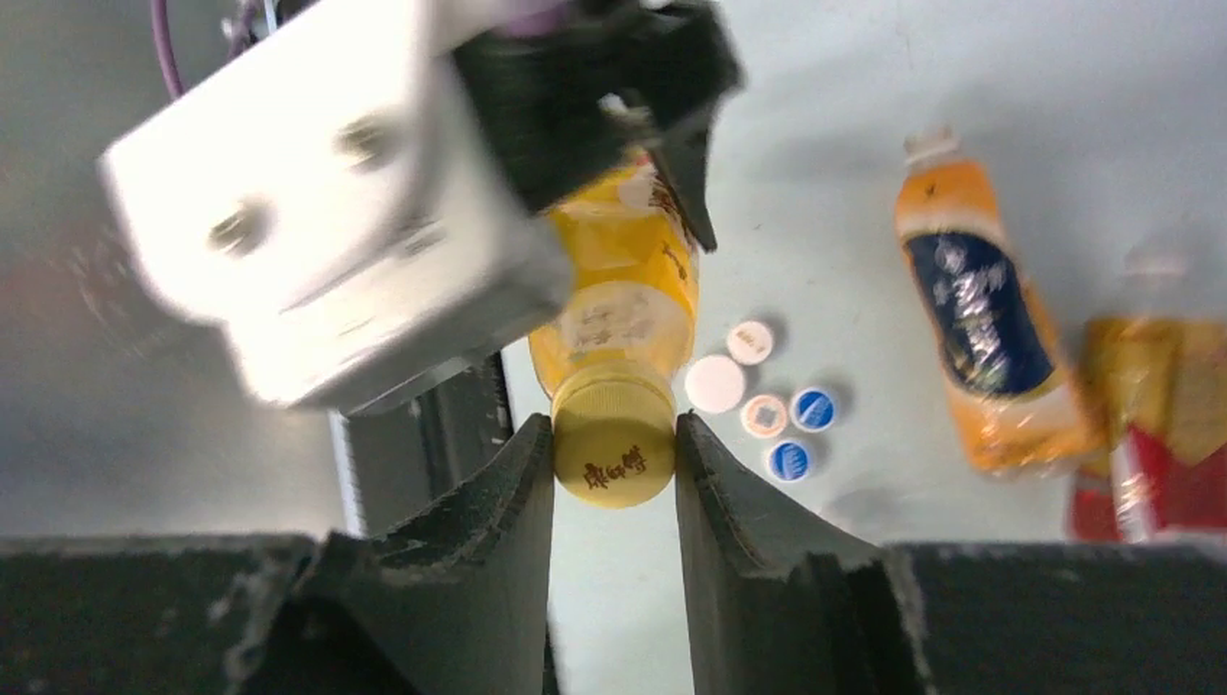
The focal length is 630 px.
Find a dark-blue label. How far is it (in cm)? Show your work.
Location: (984, 333)
Edge pixels: (948, 232), (1009, 395)
Span in the image = sqrt((1009 - 948)^2 + (395 - 232)^2) = 174 px
Real span ≈ 9.8 cm
Distance from the camera = focal length * real span / span in the image = 630 * 9.8 / 174 = 35.5 cm
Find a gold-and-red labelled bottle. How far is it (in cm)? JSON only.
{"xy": [1159, 436], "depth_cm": 33.3}
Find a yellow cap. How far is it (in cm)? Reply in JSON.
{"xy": [614, 453], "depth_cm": 13.6}
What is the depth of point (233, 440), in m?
0.464
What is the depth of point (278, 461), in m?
0.460
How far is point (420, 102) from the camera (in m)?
0.070
